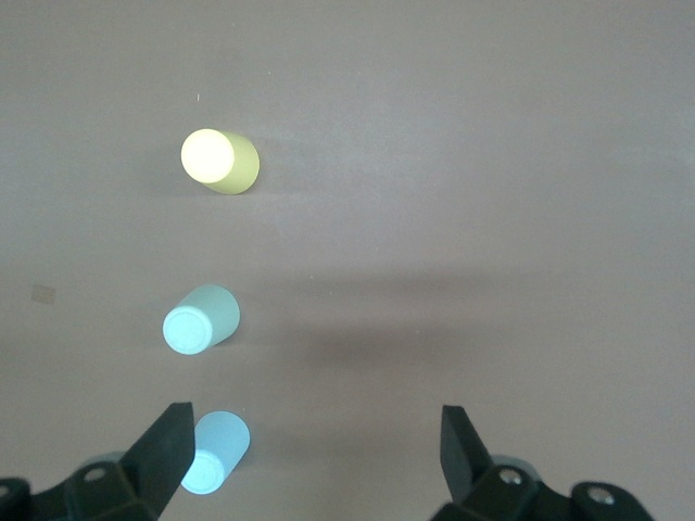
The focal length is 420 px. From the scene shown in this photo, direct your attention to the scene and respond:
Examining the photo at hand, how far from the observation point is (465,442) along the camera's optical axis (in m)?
0.12

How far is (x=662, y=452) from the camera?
1.861 feet

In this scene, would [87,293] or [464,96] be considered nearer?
[464,96]

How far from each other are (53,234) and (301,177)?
0.33 meters

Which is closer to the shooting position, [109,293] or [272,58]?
[272,58]

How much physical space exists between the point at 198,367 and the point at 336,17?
1.562ft

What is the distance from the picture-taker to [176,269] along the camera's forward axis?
21.36 inches

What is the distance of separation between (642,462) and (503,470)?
0.62 meters

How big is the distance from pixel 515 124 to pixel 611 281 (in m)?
0.24

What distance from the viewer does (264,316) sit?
0.55m

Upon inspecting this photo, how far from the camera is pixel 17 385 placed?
56.4cm

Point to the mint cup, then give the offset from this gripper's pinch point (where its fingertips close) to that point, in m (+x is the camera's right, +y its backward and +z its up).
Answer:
[198, 317], offset (-0.158, -0.302, -0.002)

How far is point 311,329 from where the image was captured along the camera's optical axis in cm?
55.1

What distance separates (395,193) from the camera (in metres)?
0.53

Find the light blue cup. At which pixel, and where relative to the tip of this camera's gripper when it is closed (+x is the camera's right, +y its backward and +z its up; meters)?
(215,449), offset (-0.151, -0.336, -0.165)

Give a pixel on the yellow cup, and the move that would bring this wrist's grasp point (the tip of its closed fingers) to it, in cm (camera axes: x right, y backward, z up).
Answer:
[218, 160], offset (-12.8, -27.9, 16.8)

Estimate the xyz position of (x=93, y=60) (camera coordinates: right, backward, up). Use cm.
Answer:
(-31.4, -50.9, 24.8)

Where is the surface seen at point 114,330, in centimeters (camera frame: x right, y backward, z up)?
(-31.3, -55.4, -9.1)

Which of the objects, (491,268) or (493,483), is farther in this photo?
(491,268)

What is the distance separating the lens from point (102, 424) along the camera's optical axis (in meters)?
0.57
